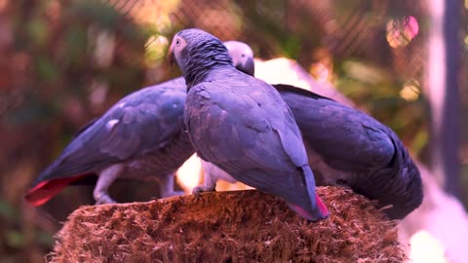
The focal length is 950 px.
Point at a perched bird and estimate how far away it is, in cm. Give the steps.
Position in the image: (127, 142)
Opposite edges: (29, 203), (252, 66)
Apparent span = √((252 - 29)² + (203 - 66)²) = 262 px
True span ≈ 31.0 cm
Distance = focal length × true span / apparent span = 950 × 31.0 / 262 = 112.4 cm
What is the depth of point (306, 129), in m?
1.009
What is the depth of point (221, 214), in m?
0.941
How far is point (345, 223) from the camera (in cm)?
95.9
